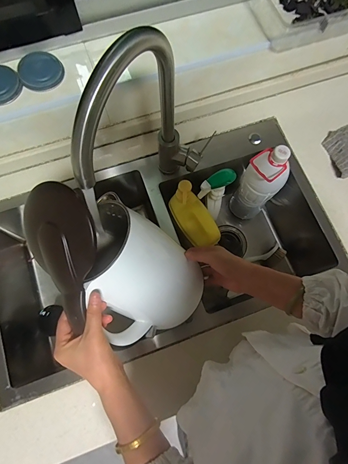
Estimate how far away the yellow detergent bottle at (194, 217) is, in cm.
62.1
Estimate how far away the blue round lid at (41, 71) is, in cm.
53.4
